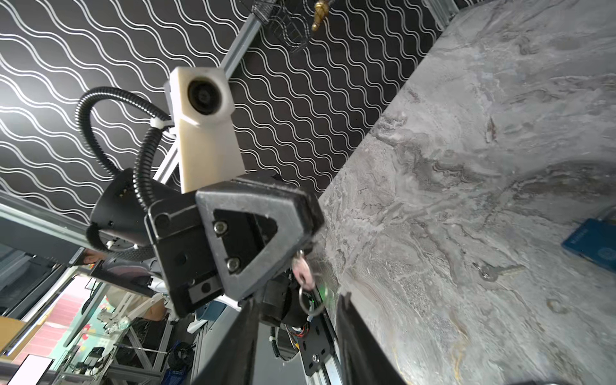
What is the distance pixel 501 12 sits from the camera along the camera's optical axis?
0.442m

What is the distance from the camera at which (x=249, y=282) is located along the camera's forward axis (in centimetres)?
11.4

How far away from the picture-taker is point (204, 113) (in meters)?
0.144

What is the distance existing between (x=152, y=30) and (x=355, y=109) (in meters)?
0.530

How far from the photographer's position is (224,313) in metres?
0.747

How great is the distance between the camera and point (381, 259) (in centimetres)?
38.6

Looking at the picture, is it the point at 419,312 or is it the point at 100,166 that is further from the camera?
the point at 100,166

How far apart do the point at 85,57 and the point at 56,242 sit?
0.440m

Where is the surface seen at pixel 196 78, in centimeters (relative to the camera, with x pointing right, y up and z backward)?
(-6.3, 6.5, -13.6)

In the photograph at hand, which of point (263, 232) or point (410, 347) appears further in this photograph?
point (410, 347)

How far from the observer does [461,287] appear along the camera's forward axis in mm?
276

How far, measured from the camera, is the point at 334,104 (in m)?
0.629

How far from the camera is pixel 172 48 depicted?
0.480 m

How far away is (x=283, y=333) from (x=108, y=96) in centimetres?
49.7

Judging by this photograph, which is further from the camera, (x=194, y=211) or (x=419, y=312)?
(x=419, y=312)

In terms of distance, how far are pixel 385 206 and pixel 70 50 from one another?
702 millimetres

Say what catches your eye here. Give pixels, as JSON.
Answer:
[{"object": "small key", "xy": [302, 271]}, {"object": "split ring", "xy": [310, 300]}]

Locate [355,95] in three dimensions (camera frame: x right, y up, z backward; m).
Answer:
(0.172, 0.255, -0.636)
